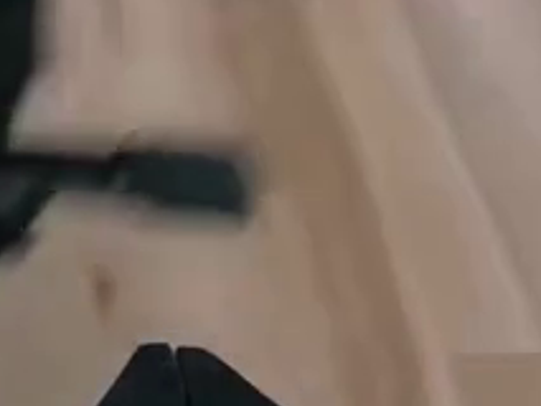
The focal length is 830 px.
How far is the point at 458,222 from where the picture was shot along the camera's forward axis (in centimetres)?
36.1

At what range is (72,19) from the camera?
380mm

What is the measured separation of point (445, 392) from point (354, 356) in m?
0.033

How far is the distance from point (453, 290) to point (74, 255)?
14.7cm

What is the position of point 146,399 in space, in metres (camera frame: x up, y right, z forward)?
(-0.021, -0.013, 0.085)

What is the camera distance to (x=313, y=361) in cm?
29.8

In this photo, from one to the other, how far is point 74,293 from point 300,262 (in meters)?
0.089

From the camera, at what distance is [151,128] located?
0.350 m

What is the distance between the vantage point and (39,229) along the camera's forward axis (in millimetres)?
305

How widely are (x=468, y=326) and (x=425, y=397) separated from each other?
0.039m

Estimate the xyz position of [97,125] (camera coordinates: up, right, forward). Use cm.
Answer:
(3.3, -7.4, 34.4)

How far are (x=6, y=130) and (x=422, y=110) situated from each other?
243mm

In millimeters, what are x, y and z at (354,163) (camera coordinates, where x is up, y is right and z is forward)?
(16, 33, 367)

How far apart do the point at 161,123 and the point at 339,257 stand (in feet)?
0.308

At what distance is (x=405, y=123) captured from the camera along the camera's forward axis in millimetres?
390

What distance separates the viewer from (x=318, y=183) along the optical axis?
0.354 m

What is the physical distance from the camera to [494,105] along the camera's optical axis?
41.1 centimetres

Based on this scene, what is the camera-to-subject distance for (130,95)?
0.359 m
